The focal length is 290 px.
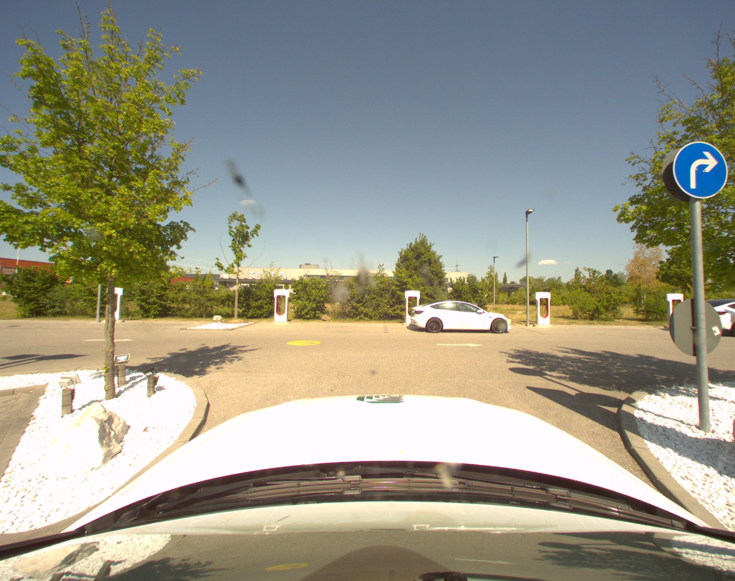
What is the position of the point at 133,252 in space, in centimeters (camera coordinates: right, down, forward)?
(-283, -45, 356)

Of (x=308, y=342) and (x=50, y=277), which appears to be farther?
(x=50, y=277)

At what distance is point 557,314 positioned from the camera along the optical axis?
18878 mm

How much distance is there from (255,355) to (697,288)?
813 centimetres

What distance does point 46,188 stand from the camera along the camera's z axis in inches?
129

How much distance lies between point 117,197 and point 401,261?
18.6m

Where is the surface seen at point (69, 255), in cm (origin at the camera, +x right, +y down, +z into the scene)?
(-355, -42, 355)

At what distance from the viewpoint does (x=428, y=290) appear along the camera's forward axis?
64.0 feet

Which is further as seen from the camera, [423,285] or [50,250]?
[423,285]

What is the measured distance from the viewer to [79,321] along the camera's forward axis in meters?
16.1

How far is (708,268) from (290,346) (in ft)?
27.2

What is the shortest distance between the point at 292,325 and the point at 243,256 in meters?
4.78

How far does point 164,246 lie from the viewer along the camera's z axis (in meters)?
4.71

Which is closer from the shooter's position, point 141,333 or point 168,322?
point 141,333

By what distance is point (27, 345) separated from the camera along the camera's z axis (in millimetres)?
8400

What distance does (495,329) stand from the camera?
41.6 feet

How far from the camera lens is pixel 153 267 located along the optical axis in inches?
152

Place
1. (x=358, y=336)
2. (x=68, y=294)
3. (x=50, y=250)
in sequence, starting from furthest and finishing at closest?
1. (x=68, y=294)
2. (x=358, y=336)
3. (x=50, y=250)

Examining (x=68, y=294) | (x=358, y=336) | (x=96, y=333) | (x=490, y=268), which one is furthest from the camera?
(x=490, y=268)

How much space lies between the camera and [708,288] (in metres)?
3.74

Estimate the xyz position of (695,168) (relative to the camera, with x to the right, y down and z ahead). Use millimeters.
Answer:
(3521, -1290, 2960)

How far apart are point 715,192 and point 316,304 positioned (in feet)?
52.8

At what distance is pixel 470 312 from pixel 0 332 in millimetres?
18948
